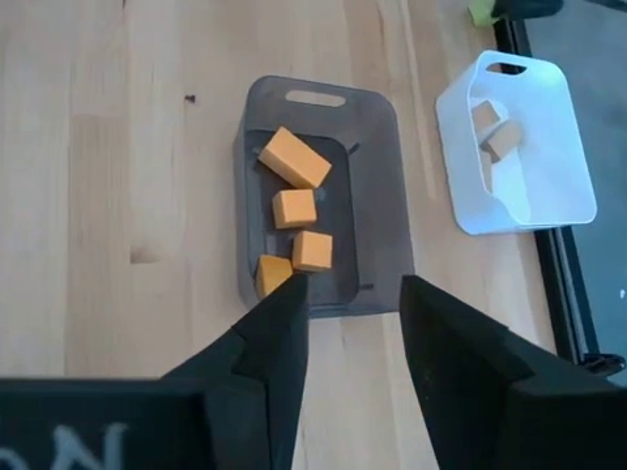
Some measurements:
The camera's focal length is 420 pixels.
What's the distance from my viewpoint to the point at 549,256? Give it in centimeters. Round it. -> 54 centimeters.
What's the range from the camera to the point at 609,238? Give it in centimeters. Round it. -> The point at 609,238 sits about 193 centimeters away.
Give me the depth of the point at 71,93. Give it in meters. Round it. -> It's roughly 0.36 meters from the lens.
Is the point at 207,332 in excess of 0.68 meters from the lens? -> nope
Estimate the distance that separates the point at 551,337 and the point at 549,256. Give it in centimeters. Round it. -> Best guess: 10 centimeters.
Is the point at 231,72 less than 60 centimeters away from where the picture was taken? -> yep
